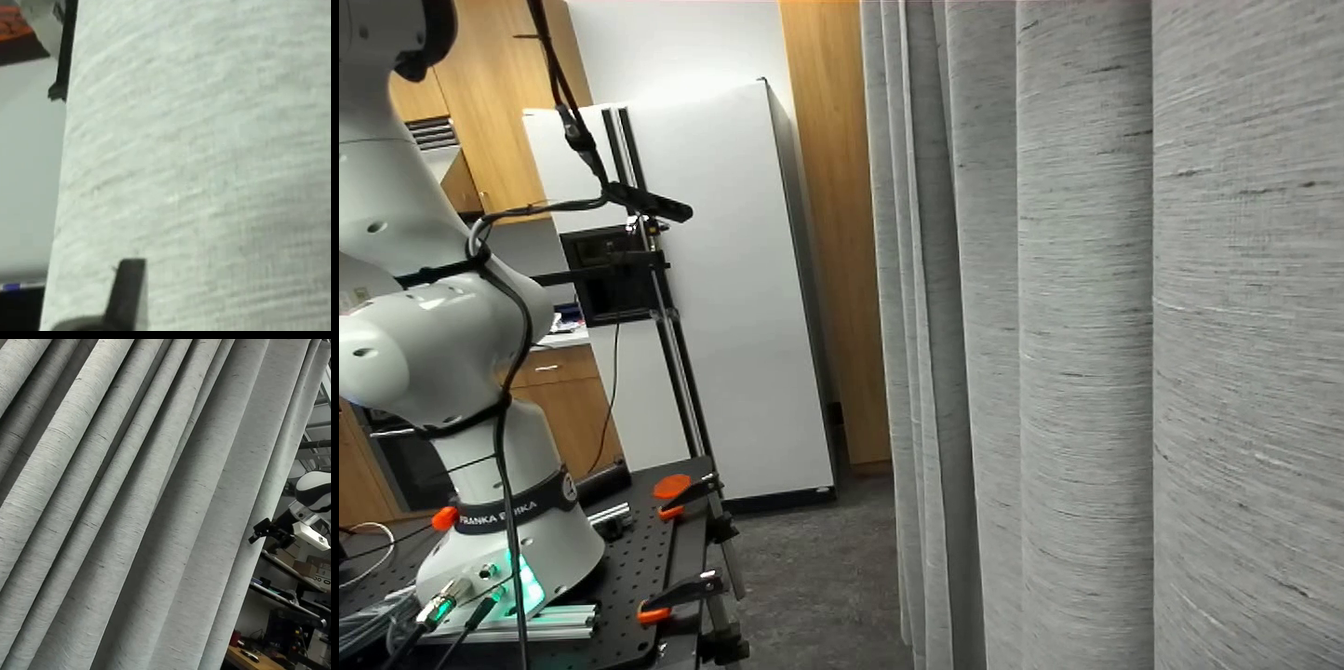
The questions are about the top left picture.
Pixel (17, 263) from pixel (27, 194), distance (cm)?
~24.0 cm
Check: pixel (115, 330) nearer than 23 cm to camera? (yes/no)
yes
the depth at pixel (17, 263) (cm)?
~181.2 cm
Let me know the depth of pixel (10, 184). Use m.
~1.968 m
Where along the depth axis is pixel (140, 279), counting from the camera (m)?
~0.140 m
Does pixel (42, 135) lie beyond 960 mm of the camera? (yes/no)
yes
